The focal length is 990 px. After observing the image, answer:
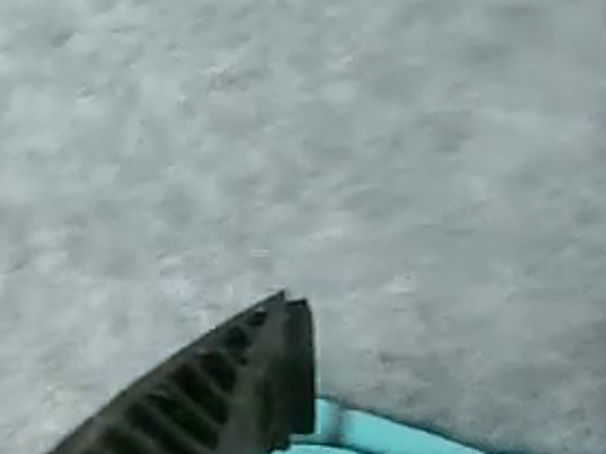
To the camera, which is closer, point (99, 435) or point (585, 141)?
point (99, 435)

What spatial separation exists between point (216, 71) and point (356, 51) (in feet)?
0.10

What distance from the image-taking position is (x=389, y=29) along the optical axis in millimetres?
225

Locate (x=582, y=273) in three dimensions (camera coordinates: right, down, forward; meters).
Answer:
(0.065, 0.011, 0.228)

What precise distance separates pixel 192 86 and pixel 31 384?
0.08 metres

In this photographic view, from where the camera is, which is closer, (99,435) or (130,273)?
(99,435)

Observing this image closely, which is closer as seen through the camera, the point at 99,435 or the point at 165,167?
the point at 99,435

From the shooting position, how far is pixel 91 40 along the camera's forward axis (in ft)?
0.74

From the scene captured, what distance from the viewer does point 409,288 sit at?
22.9cm

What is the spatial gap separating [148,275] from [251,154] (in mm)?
36

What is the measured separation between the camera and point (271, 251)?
22.8 centimetres

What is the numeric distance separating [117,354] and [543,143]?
10.9 centimetres

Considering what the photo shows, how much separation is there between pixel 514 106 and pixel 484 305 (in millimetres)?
47

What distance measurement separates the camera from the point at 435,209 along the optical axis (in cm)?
22.7

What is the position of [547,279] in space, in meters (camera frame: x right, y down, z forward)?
(0.057, 0.012, 0.228)

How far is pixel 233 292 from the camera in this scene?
0.23 metres

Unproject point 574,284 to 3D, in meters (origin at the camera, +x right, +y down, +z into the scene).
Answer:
(0.063, 0.013, 0.228)

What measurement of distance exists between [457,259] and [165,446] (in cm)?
13.4

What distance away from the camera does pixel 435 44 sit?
22.5cm

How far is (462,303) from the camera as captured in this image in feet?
0.75

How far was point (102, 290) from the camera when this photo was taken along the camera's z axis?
0.755 ft
